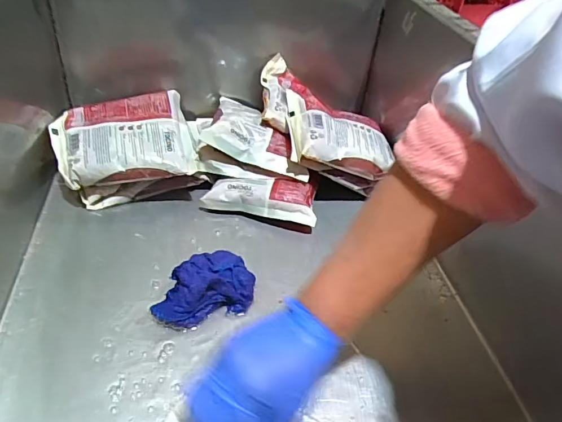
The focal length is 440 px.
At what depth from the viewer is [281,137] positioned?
22.95 inches

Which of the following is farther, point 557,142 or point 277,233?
point 277,233

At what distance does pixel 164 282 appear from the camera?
0.47 m

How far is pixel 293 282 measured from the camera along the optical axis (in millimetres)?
490

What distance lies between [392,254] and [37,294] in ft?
1.14

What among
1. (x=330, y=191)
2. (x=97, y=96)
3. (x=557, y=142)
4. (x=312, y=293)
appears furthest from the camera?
(x=97, y=96)

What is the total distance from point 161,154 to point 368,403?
1.180ft

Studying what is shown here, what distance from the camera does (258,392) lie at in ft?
1.01

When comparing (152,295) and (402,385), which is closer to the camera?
(152,295)

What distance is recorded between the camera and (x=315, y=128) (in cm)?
55.9

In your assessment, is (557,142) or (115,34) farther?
(115,34)

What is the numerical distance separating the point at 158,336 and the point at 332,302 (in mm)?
181

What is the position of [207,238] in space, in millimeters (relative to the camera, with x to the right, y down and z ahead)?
(-88, 33, 528)

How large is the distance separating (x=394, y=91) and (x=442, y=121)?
41.0 cm

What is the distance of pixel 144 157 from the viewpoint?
1.747 ft

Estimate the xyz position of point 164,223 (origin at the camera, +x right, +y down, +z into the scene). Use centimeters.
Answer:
(-14.3, 1.5, 54.1)

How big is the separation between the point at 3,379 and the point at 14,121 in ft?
1.04

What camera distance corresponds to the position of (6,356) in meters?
0.38

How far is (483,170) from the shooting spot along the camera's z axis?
0.28 meters

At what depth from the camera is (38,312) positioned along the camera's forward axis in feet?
1.38

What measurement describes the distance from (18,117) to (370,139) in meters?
0.45

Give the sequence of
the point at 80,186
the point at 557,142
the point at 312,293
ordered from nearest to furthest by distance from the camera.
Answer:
the point at 557,142 → the point at 312,293 → the point at 80,186

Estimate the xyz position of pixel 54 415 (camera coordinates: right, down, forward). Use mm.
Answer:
(-180, 163, 351)
